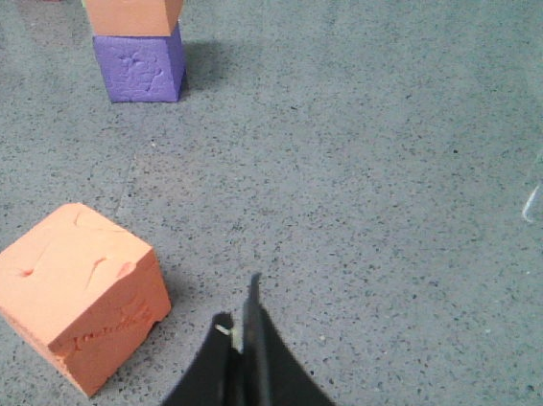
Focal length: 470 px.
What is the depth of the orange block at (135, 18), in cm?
34.9
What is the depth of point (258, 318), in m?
0.106
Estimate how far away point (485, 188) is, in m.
0.317
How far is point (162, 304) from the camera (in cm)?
25.7
